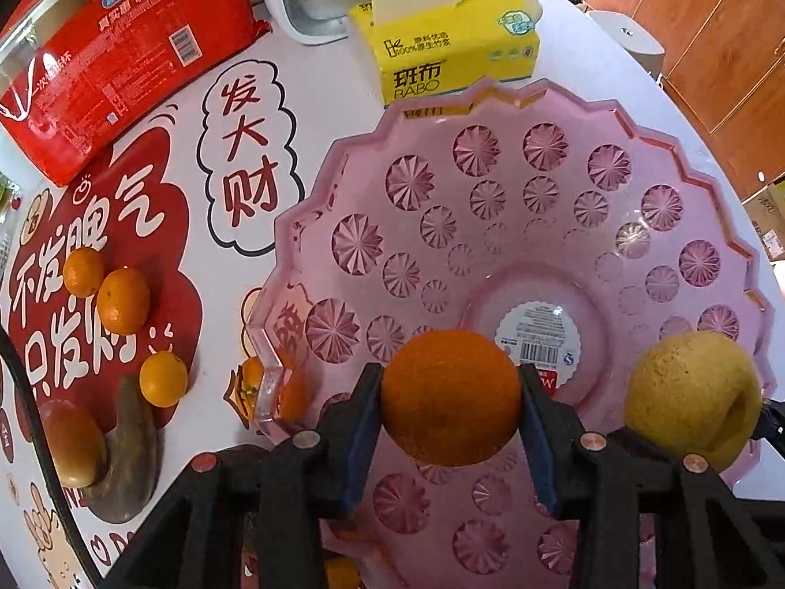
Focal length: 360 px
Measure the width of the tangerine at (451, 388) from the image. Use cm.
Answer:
About 4.1 cm.
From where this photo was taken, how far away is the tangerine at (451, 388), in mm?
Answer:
About 94 mm.
